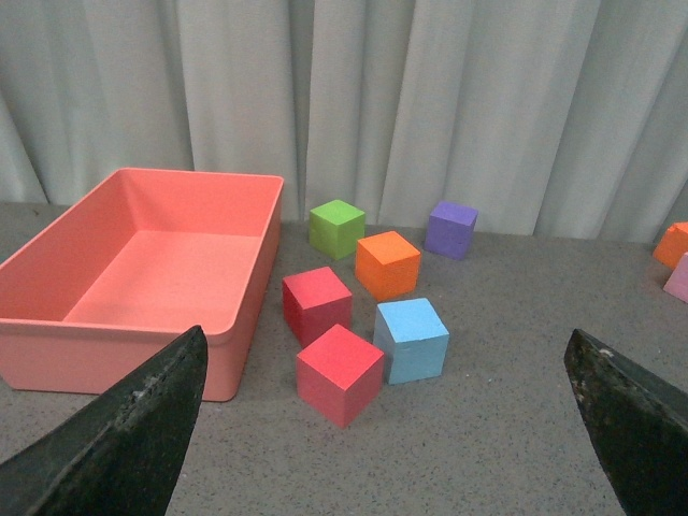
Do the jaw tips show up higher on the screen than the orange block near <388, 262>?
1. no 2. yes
1

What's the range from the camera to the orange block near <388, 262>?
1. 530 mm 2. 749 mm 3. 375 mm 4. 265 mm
1

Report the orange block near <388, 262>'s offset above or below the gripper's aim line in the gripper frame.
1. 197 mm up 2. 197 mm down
2

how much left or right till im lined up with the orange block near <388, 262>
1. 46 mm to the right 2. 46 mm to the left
1

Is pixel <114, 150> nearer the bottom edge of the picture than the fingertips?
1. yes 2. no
2

